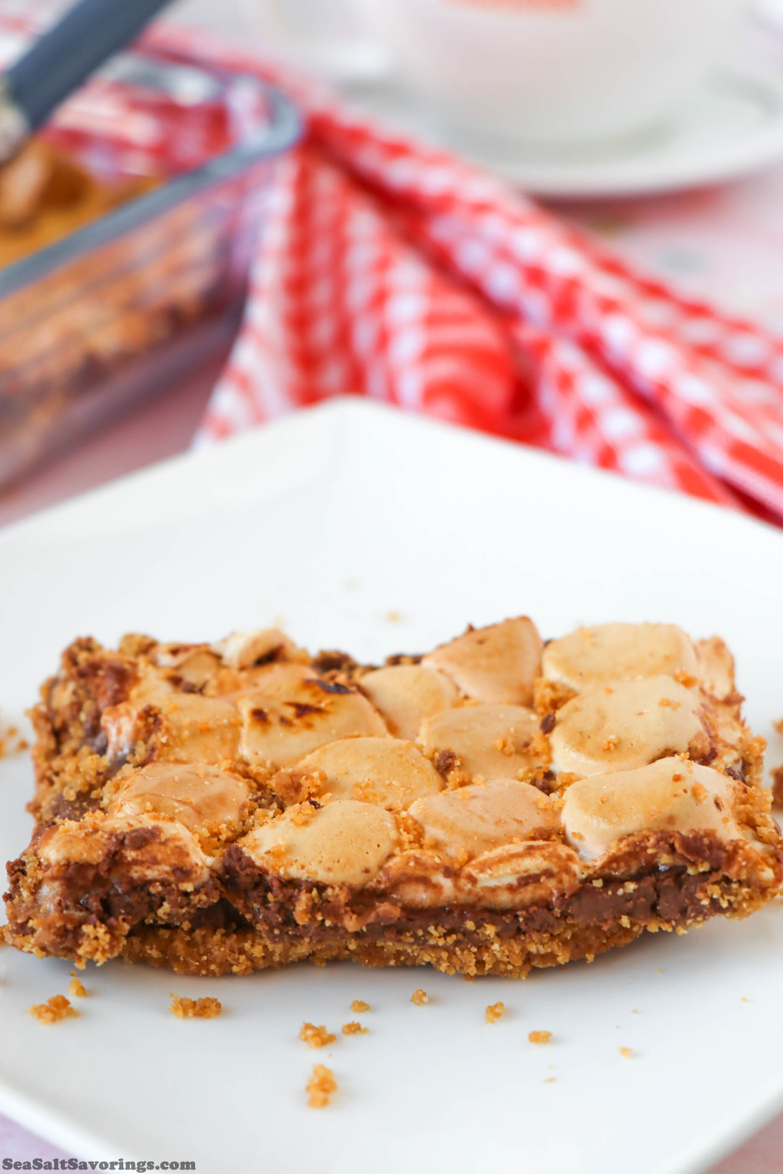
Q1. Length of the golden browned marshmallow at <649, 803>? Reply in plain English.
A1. In real life, the golden browned marshmallow at <649, 803> is about 2.1 cm long.

